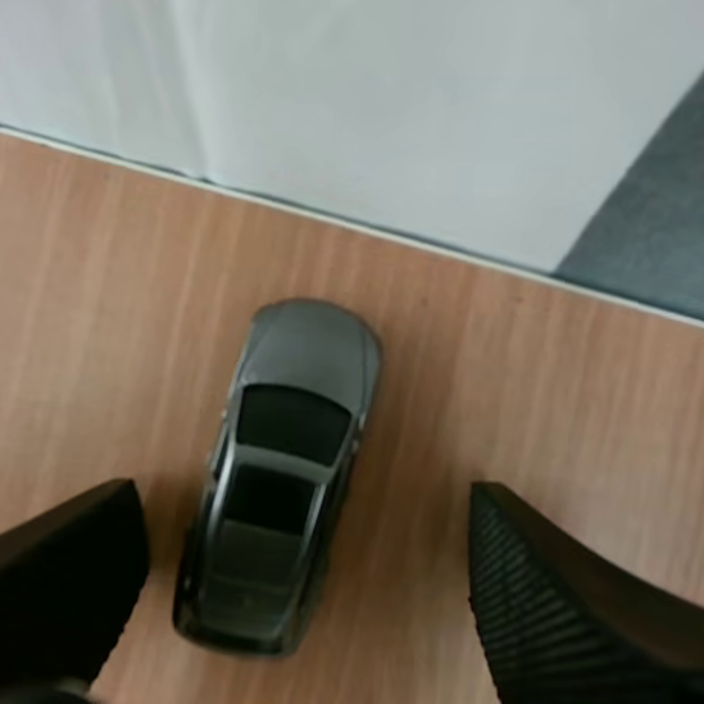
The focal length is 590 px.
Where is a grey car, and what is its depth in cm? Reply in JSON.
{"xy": [281, 468], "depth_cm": 9.9}
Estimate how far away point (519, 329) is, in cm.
11.2
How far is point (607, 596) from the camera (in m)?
0.069
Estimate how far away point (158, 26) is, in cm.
11.2
